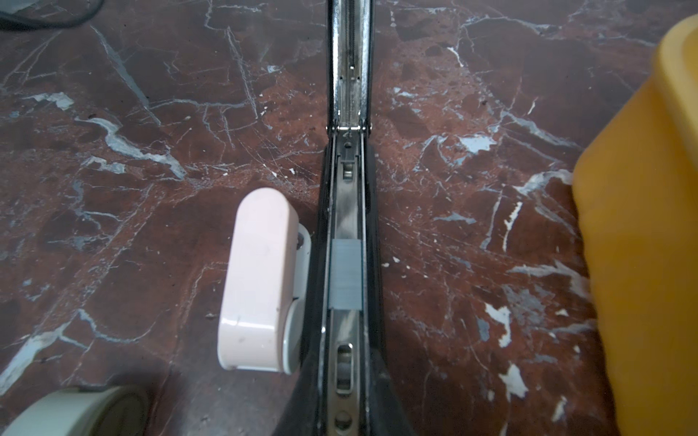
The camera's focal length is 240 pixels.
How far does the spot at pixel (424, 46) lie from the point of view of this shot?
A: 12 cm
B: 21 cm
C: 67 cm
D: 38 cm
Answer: B: 21 cm
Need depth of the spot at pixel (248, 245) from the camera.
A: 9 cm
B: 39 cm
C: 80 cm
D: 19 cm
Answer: A: 9 cm
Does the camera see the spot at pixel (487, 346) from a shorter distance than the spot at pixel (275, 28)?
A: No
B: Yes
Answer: B: Yes
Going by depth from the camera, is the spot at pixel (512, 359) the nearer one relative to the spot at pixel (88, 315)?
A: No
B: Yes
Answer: B: Yes
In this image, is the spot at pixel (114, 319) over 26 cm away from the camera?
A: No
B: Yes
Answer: A: No
